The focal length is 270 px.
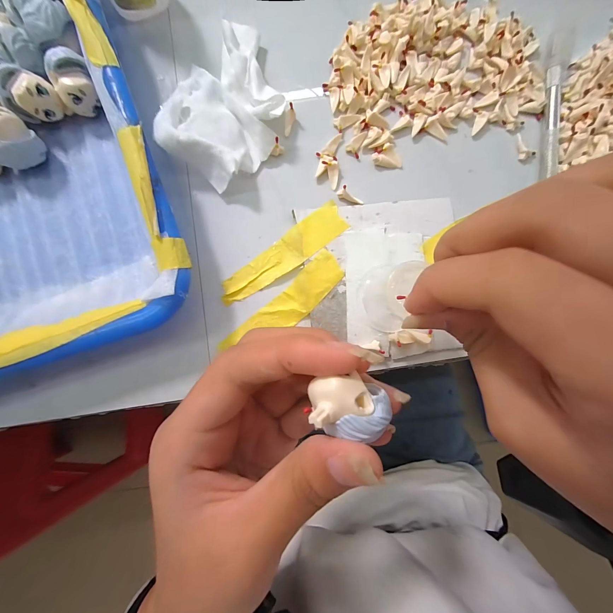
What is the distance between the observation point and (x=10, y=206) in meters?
0.152

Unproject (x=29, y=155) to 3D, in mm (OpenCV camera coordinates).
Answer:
(-149, -81, 145)

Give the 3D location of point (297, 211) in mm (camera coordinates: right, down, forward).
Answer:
(-5, -56, 158)

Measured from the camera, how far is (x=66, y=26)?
0.139 meters

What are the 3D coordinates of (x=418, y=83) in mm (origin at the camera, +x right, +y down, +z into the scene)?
(69, -137, 165)

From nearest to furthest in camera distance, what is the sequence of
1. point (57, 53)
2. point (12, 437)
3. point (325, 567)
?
point (57, 53) → point (325, 567) → point (12, 437)

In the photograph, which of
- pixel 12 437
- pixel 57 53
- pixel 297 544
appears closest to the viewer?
pixel 57 53

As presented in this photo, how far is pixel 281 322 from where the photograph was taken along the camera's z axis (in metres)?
0.157

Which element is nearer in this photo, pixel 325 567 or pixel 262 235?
pixel 262 235

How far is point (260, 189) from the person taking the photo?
0.161 metres

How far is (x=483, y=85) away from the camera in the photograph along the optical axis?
0.548ft

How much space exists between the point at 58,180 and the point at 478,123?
0.253 m

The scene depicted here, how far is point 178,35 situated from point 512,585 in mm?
418

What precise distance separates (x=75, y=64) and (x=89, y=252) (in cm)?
9.8

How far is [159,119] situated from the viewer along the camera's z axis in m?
0.144

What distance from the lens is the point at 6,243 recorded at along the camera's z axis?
0.491ft

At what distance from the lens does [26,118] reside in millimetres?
148

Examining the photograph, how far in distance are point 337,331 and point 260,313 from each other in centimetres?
4.6

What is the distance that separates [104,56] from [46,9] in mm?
39

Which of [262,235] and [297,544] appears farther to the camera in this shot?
[297,544]

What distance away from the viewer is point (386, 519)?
0.239 metres

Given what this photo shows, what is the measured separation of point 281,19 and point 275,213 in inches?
5.06

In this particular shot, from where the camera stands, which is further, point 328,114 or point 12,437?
point 12,437
